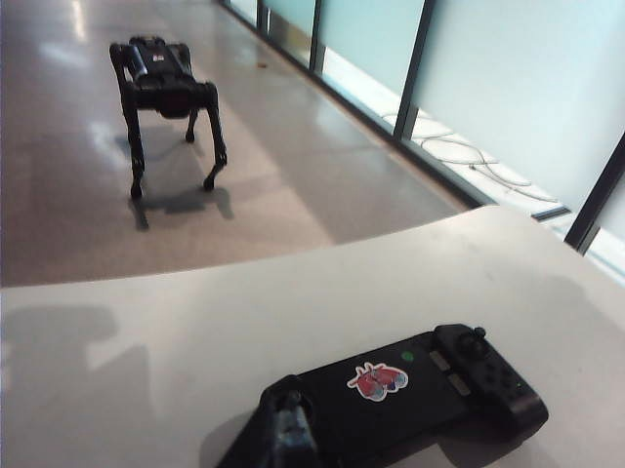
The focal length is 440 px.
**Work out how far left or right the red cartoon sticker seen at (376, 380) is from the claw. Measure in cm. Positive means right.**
+5.4

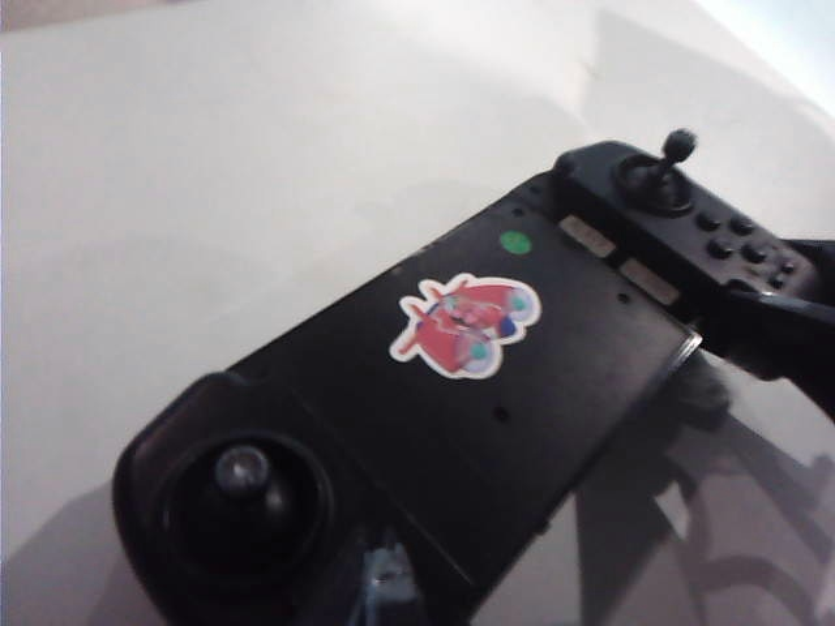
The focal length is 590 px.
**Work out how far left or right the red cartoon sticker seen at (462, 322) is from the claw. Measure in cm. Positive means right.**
+1.8

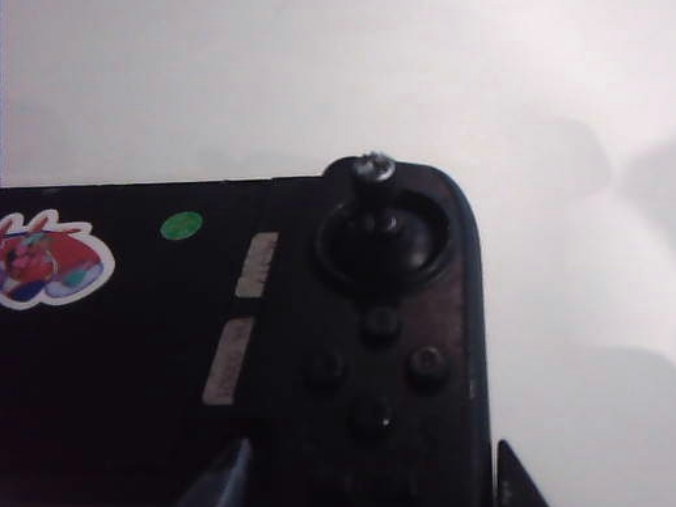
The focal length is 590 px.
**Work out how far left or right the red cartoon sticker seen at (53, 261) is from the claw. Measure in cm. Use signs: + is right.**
-8.3

